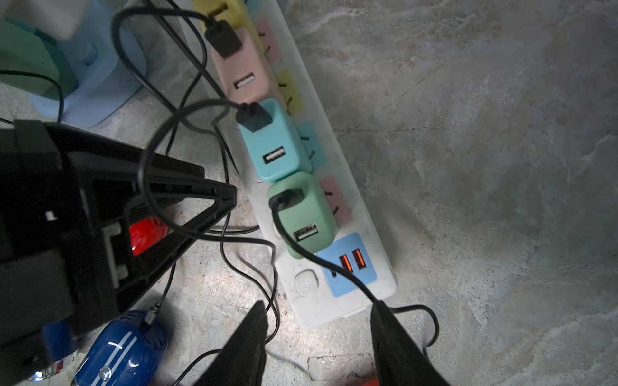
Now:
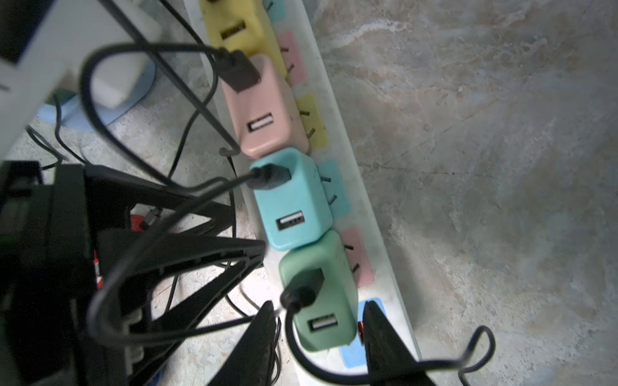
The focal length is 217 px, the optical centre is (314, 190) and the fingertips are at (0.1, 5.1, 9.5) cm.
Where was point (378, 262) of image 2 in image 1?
[354, 202]
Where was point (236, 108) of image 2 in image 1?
[224, 70]
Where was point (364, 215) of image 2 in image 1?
[339, 165]
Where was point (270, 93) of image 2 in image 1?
[251, 56]
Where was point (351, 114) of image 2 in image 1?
[324, 88]
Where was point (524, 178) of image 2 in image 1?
[470, 127]
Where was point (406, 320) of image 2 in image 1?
[383, 249]
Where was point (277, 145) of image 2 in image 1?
[259, 98]
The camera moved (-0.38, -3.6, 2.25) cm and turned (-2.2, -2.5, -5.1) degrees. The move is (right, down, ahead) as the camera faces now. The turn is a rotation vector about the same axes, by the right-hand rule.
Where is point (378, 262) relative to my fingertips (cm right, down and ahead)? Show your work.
Match in image 1: (354, 202)
Lens distortion: small
Without the rotation = (354, 202) rotated by (2.2, 2.5, 5.1) degrees = (363, 198)
Shift in y = 198 - 262 = -64 px
Pixels from centre = 198 - 190 = 8 px
Depth = (focal length · move down - pixels from centre · move ahead) / shift = (217 · (-3.6) - 8 · 2.25) / (-64) = (-781.2 - 18) / (-64) = -799.2 / (-64) = 12.5 cm
Right of the camera ≈ 3.7 cm
Down from the camera ≈ 3.9 cm
From the fingertips = (right, down, depth) - fingertips = (3.7, 3.9, 12.5) - (0.1, 5.1, 9.5) = (3.6, -1.2, 3.0) cm
Between the fingers? no
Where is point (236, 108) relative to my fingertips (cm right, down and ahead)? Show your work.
Match in image 1: (224, 70)
Lens distortion: small, but non-square pixels can throw off triangulation
Depth ≈ 9.8 cm
Right of the camera ≈ -3.5 cm
Down from the camera ≈ -3.5 cm
From the fingertips = (right, down, depth) - fingertips = (-3.5, -3.5, 9.8) - (0.1, 5.1, 9.5) = (-3.6, -8.6, 0.3) cm
Between the fingers? no
